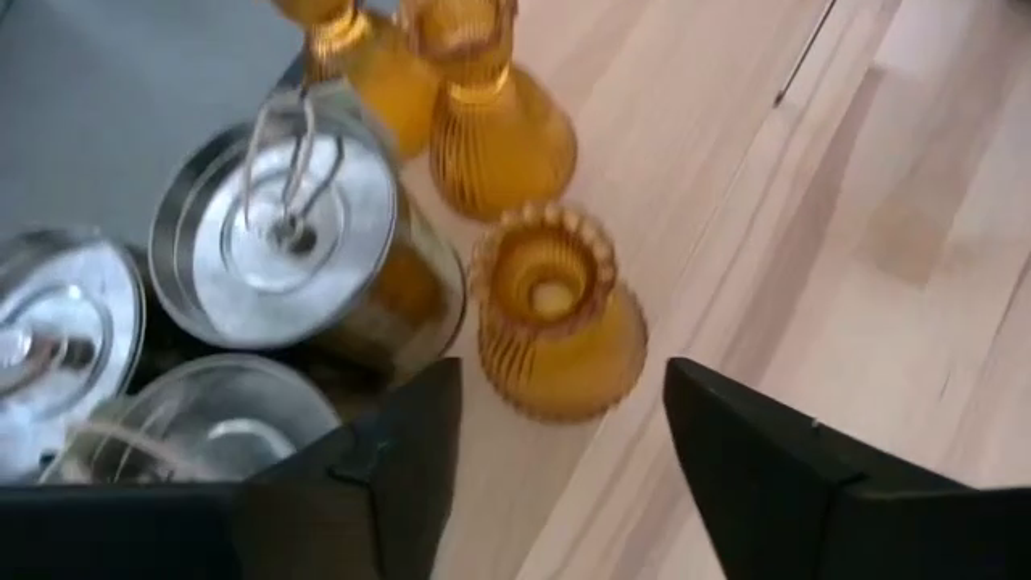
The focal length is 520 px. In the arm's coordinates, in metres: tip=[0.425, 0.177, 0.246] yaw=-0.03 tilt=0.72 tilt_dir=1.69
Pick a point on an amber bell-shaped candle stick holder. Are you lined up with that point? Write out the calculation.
Amber bell-shaped candle stick holder: at (564, 329)
Where the gripper would land, going straight down: (582, 436)
Error right in the picture ≈ -0.002 m
Error up in the picture ≈ 0.022 m
Picture right, in the arm's axes = (cos(yaw), sin(yaw)) = (cos(-0.03), sin(-0.03)) = (1.000, -0.030)
Picture up, in the arm's axes = (-sin(yaw), cos(yaw)) = (0.030, 1.000)
Move = error right × picture right + error up × picture up = -0.002 × (1.000, -0.030) + 0.022 × (0.030, 1.000) = (-0.001, 0.022) m
Goal = tip + move = (0.425, 0.177) + (-0.001, 0.022) = (0.424, 0.199) m
Length of the move = √((-0.001)² + 0.022²) = 0.022 m
Lined up (within 0.02 m)? 0.022 ≥ 0.02, so no
